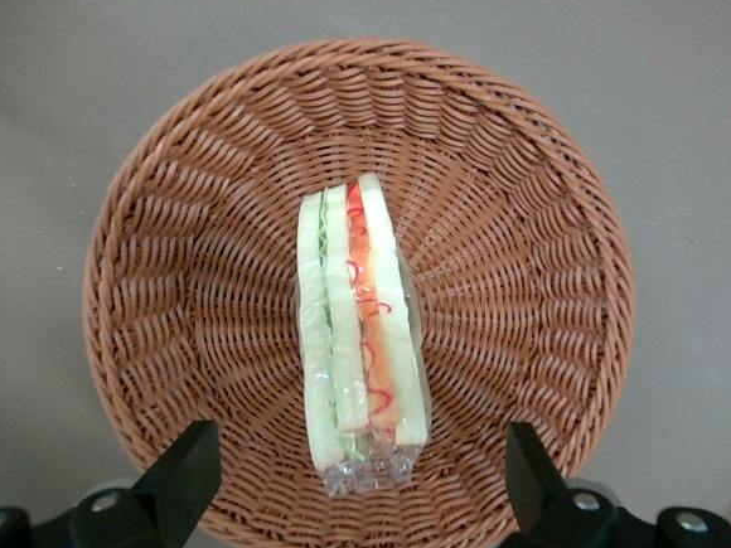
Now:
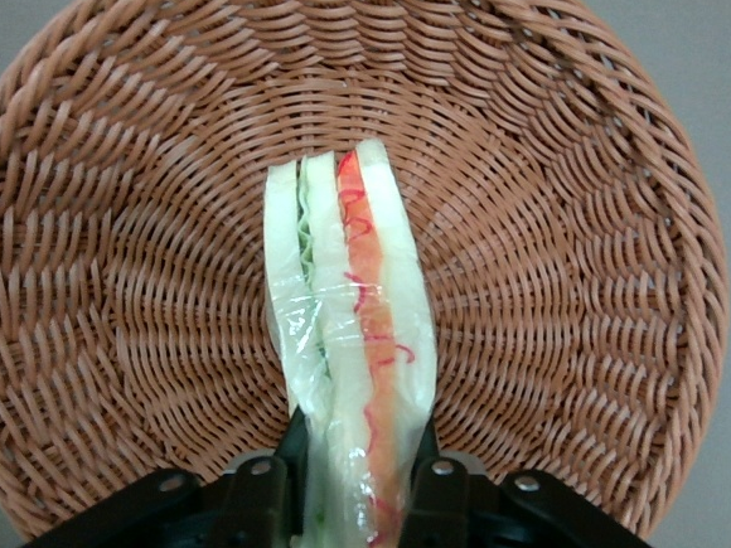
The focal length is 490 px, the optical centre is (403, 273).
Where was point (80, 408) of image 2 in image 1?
[172, 381]
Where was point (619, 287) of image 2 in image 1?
[563, 278]
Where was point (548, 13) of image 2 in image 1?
[501, 95]
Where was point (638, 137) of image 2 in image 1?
[564, 175]
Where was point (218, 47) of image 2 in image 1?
[275, 119]
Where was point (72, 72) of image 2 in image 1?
[181, 142]
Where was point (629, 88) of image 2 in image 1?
[558, 142]
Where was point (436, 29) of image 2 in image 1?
[426, 104]
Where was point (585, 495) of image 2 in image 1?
[546, 431]
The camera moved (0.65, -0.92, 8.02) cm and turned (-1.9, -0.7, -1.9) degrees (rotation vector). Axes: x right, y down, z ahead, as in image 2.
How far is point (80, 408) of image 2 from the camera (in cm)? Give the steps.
Match in image 1: (172, 381)
Lens distortion: small
Without the rotation = (172, 381) rotated by (1.9, 0.7, 1.9) degrees = (178, 356)
Shift in x = 178 - 80 = 98 px
Pixels from centre = 178 - 403 = -225 px
Depth = (focal length * move right - pixels from centre * move ahead) / shift = (490 * 0.65 - (-225) * 8.02) / 98 = (318.5 - (-1804.5)) / 98 = 2123 / 98 = 21.7 cm
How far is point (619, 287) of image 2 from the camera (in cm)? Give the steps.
Match in image 1: (563, 278)
Lens distortion: small
Without the rotation = (563, 278) rotated by (1.9, 0.7, 1.9) degrees = (570, 267)
Shift in x = 570 - 619 = -49 px
Pixels from centre = 570 - 403 = 167 px
Depth = (focal length * move right - pixels from centre * move ahead) / shift = (490 * 0.65 - 167 * 8.02) / (-49) = (318.5 - 1339.34) / (-49) = -1020.84 / (-49) = 20.8 cm
